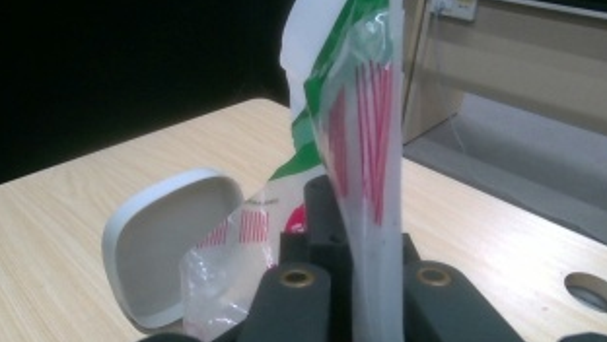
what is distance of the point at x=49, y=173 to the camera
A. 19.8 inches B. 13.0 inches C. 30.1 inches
A
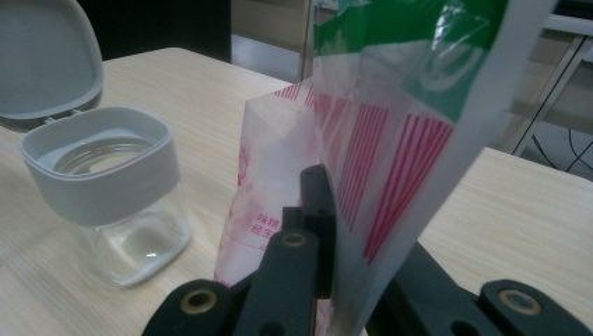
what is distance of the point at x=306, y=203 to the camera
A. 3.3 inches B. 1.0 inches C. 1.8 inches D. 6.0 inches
A
